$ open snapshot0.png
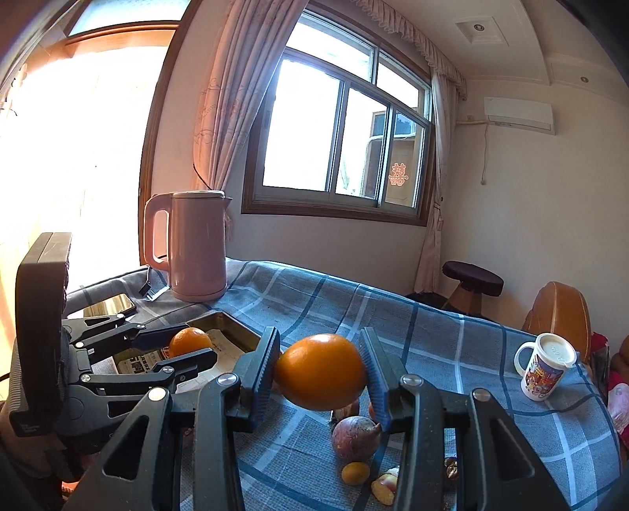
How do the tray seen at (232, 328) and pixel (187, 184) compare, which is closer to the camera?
The tray seen at (232, 328).
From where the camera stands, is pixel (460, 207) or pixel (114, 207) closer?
Pixel (114, 207).
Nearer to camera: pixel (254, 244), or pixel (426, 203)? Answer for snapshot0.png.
Pixel (254, 244).
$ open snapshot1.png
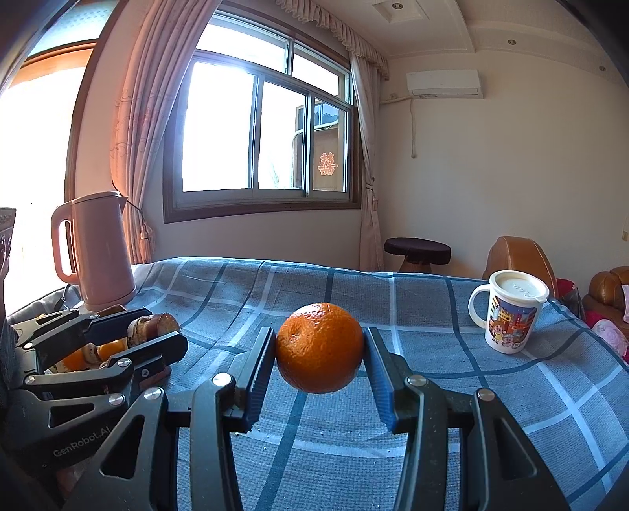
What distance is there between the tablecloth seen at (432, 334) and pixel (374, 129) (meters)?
2.296m.
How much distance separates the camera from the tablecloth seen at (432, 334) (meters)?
0.320m.
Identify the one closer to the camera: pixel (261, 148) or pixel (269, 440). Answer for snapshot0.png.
Pixel (269, 440).
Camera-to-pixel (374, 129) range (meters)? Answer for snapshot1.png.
2.032m.
